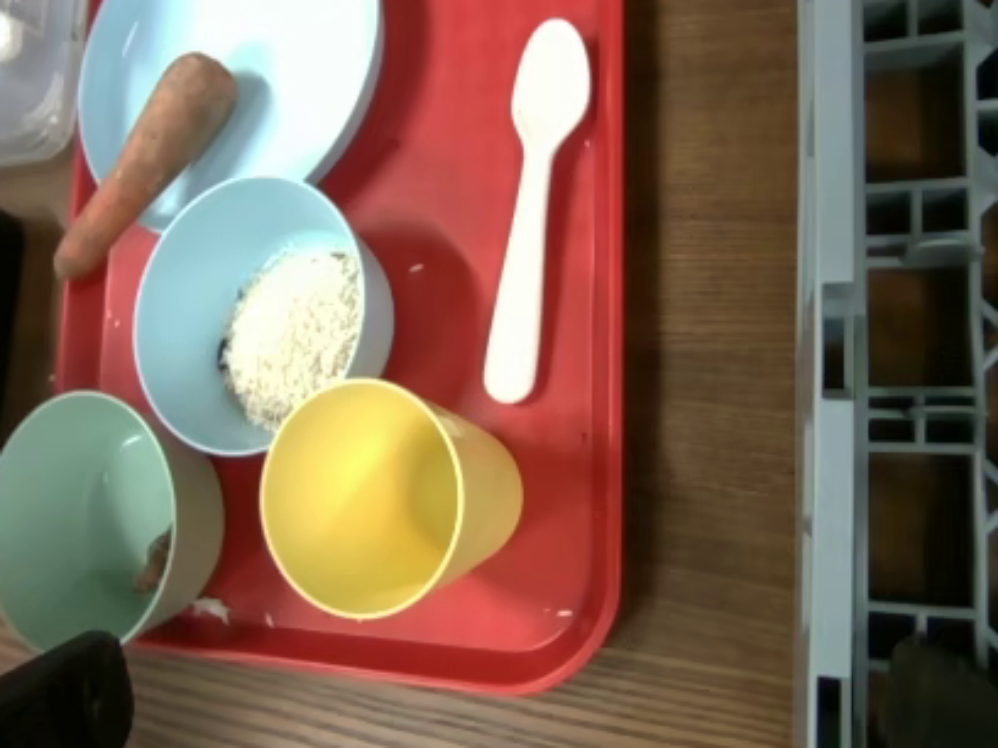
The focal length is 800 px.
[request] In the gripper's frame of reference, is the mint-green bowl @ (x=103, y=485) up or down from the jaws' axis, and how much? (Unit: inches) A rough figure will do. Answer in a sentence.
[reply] The up/down offset of the mint-green bowl @ (x=103, y=485) from the tool axis, in the gripper frame, is 6 inches down.
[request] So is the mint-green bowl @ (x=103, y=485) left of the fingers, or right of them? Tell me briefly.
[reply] Left, no doubt.
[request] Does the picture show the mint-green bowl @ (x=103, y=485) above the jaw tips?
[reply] Yes.
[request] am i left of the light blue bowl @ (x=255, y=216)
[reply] No
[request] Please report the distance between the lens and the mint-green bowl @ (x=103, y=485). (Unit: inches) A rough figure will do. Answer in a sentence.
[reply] The mint-green bowl @ (x=103, y=485) sits about 16 inches away.
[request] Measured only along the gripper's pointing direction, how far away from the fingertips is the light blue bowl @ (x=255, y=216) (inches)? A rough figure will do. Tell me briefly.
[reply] 11 inches or so.
